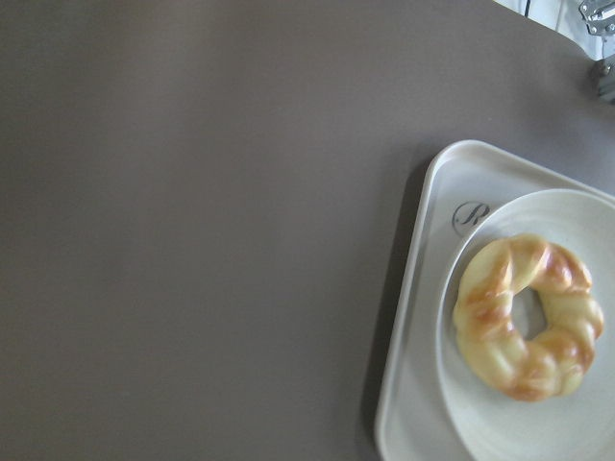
The spot at (552, 55) is how far from the camera? Answer: The estimated depth of the spot at (552, 55) from the camera is 357mm.
Tell me how far into the scene the spot at (264, 113) sits, measured from the camera. Answer: The photo places the spot at (264, 113) at a depth of 286mm.
Please tell me the depth of the spot at (415, 303) as seen from the camera. Answer: Along the camera's viewing axis, the spot at (415, 303) is 299mm out.
What's the distance from my viewpoint to the spot at (177, 359)? Answer: The distance from the camera to the spot at (177, 359) is 256mm.
